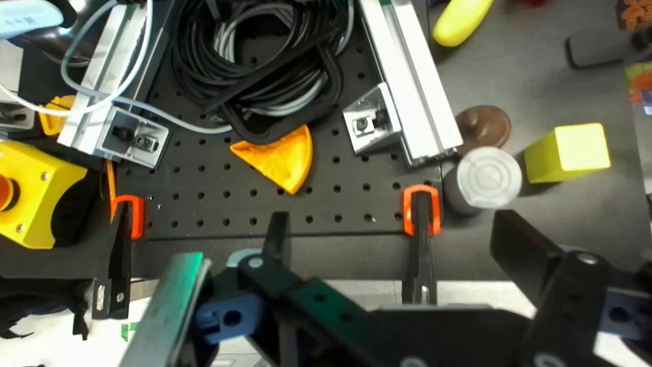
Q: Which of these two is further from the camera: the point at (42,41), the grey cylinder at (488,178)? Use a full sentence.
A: Given the point at (42,41) and the grey cylinder at (488,178), the farther one from the lens is the point at (42,41).
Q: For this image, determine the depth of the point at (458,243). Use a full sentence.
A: The image puts the point at (458,243) at a depth of 310 mm.
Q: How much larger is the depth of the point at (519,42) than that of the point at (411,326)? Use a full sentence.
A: Measured from the camera, the point at (519,42) sits behind the point at (411,326) by 236 mm.
